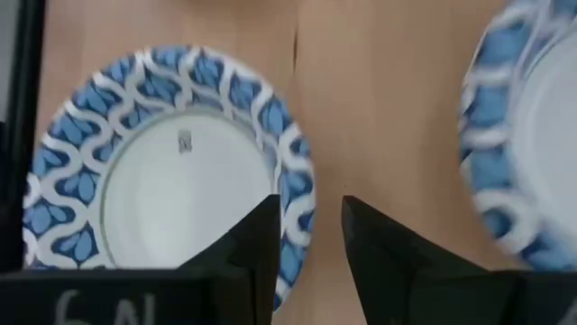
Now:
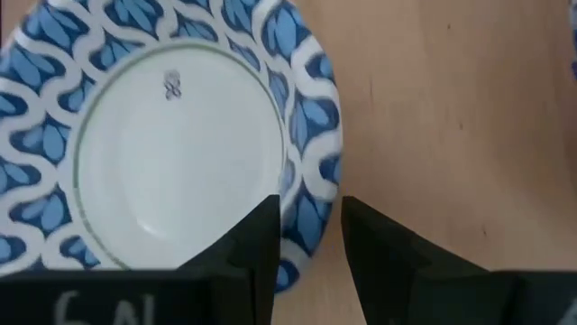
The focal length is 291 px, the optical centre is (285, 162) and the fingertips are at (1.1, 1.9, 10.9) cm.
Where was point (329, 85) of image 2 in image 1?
[305, 161]
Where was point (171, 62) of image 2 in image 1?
[185, 123]
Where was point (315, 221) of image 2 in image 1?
[293, 262]
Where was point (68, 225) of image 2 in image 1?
[96, 256]
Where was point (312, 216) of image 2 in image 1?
[291, 259]
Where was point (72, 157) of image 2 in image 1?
[100, 198]
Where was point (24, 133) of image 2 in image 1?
[65, 180]
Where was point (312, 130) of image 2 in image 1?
[293, 194]
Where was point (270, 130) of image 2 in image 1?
[261, 178]
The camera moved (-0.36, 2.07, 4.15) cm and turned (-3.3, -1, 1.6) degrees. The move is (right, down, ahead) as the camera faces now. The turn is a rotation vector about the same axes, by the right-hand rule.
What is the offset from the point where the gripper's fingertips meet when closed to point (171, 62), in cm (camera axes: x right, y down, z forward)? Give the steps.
In image 1: (185, 123)
Lens distortion: small
Corrected for the turn = (185, 123) rotated by (3.3, 1, -1.6) degrees = (188, 109)
Disparity in y = 109 - 62 = 47 px
Pixels from centre = 109 - 162 = -53 px
Depth = (focal length * move down - pixels from centre * move ahead) / disparity = (291 * 2.07 - (-53) * 4.15) / 47 = (602.37 - (-219.95)) / 47 = 822.32 / 47 = 17.5 cm
Right of the camera = (x - centre x) * depth / focal length = (171 - 285) * 17.5 / 291 = -6.9 cm
Down from the camera = (y - centre y) * depth / focal length = (62 - 162) * 17.5 / 291 = -6.0 cm
From the fingertips = (right, down, depth) - fingertips = (-6.9, -6.0, 17.5) - (1.1, 1.9, 10.9) = (-8.0, -7.9, 6.6) cm
Between the fingers? no
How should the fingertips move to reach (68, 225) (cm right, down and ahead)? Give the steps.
In image 1: (96, 256)
Lens distortion: small
Corrected for the turn = (96, 256) rotated by (3.3, 1, -1.6) degrees = (109, 242)
Disparity in x = 109 - 68 = 41 px
Pixels from centre = 109 - 285 = -176 px
Depth = (focal length * move right - pixels from centre * move ahead) / disparity = (291 * (-0.36) - (-176) * 4.15) / 41 = (-104.76 - (-730.4)) / 41 = 625.64 / 41 = 15.3 cm
Right of the camera: about -11.6 cm
Down from the camera: about 3.3 cm
From the fingertips = (right, down, depth) - fingertips = (-11.6, 3.3, 15.3) - (1.1, 1.9, 10.9) = (-12.7, 1.4, 4.4) cm
Between the fingers? no
